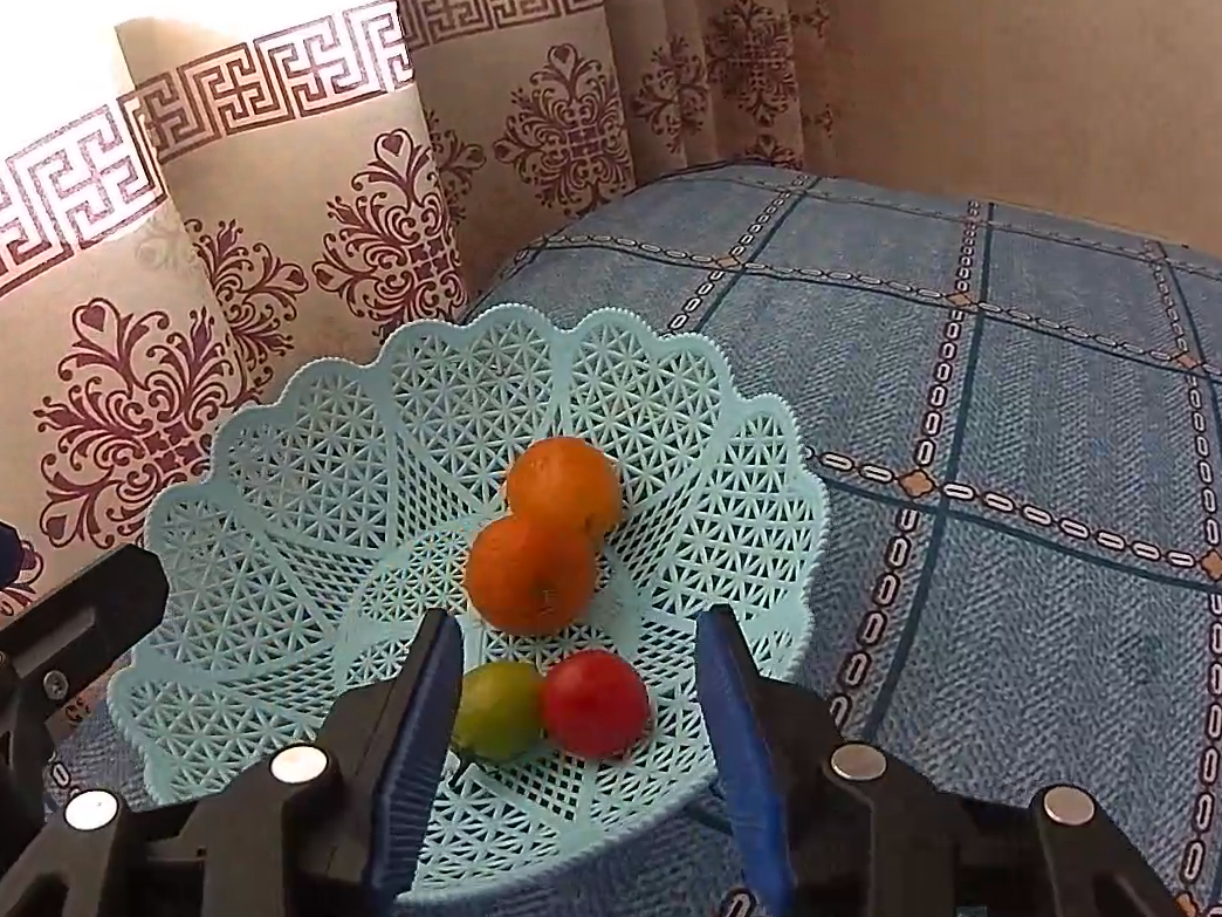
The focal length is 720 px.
Estimate the red tomato near column 595, row 703's real width, not how big it looks in the image. I need it in centimetres. Leave out the unit.
Answer:
2.8
Tell me the width of the orange fruit near column 529, row 576 in the real world. I need it in centimetres. Leave out the unit.
Answer:
3.9
How far away does the red tomato near column 595, row 703 sit from the point where this was shot? I need it in centimetres. Leave out the unit.
Answer:
17.8
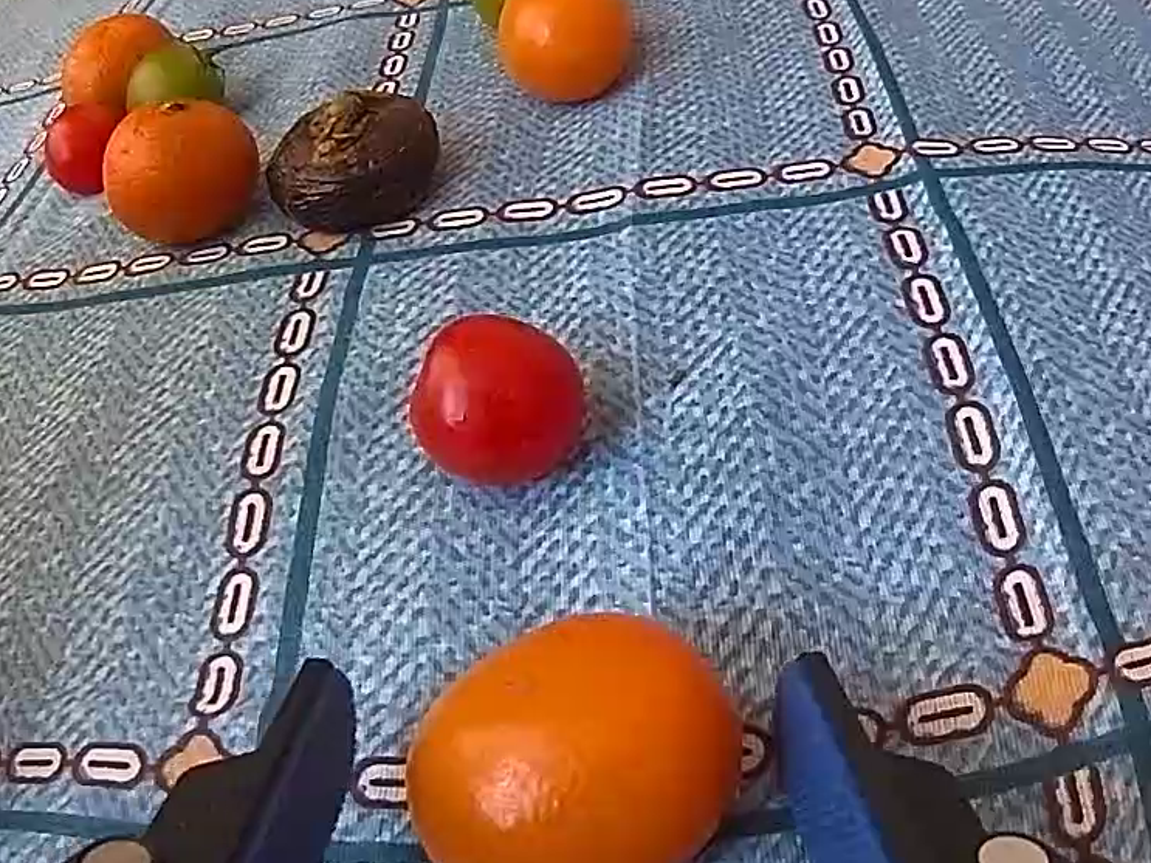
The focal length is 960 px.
How far away does the red tomato near column 499, row 392 sit from the point where this was shot? I need it in centimetres. Leave out the unit.
Answer:
14.9
